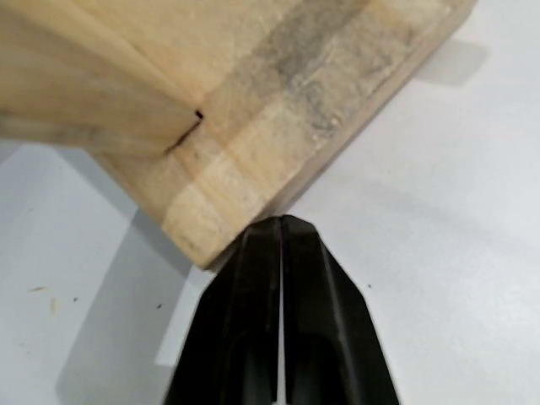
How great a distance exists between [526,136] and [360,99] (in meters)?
0.056

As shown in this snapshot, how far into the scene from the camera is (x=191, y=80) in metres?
0.098

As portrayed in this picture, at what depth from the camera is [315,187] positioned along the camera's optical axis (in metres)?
0.093

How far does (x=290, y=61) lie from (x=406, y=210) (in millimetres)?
66

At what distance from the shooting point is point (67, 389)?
0.364ft

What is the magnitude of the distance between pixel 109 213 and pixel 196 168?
0.242 ft

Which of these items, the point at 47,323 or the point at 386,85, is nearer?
the point at 386,85

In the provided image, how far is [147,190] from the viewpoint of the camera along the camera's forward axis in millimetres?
99

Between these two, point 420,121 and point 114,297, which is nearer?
point 420,121

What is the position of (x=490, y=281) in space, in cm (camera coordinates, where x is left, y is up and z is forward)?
(-6.6, -2.0, 7.8)

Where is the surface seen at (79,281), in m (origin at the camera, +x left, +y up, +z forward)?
(0.097, -0.033, 0.129)

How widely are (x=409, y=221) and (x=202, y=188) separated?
73mm

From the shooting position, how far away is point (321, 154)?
0.295ft

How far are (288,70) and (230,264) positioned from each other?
0.070 metres

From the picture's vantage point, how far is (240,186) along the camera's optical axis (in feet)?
0.295

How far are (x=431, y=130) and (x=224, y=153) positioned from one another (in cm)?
7.3

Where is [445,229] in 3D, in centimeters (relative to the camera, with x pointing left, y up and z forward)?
(-5.6, -0.5, 8.3)

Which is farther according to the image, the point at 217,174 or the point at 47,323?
the point at 47,323

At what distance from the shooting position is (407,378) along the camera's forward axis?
74 mm

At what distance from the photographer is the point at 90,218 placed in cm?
14.1

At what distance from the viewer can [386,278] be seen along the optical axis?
8.3 cm
